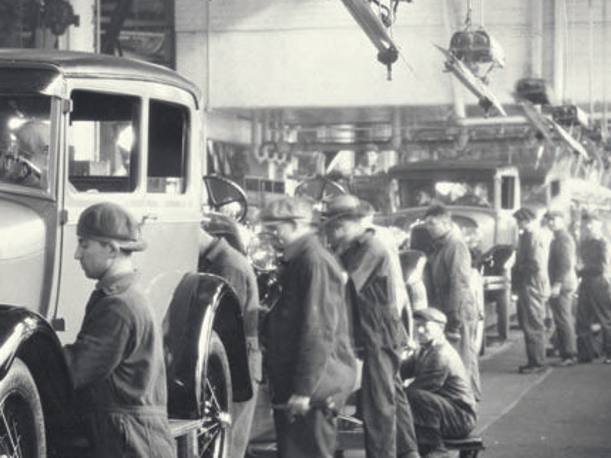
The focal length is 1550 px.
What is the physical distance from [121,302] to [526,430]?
8.02 metres

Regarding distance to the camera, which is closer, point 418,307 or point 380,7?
point 380,7

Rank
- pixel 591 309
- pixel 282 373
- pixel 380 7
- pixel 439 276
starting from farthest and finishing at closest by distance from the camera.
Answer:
pixel 591 309
pixel 439 276
pixel 380 7
pixel 282 373

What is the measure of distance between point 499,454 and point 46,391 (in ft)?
20.9

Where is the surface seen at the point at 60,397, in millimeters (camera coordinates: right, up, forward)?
(-904, -624, 5672)

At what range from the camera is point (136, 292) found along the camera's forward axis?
5.40 m

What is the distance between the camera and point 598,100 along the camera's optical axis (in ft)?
85.1

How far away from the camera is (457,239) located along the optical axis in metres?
14.4

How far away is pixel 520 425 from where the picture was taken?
43.1 ft

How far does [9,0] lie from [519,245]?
8.78 metres

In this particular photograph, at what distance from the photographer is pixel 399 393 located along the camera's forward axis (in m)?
10.4

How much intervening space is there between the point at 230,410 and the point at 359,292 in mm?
2361

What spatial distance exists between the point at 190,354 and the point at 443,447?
4812 millimetres

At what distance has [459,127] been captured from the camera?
97.0ft

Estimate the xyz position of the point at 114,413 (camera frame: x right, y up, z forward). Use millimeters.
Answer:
(-654, -633, 5280)

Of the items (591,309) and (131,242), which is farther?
(591,309)

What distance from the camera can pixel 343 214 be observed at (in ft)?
31.4

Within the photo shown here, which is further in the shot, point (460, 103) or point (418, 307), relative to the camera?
point (460, 103)

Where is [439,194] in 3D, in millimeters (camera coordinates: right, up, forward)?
(2218, 578, 26105)

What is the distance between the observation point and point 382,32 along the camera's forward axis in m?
9.45

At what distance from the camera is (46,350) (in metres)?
5.53

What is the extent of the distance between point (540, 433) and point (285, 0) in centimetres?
1477

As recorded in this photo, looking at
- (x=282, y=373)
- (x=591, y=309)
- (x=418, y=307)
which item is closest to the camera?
(x=282, y=373)
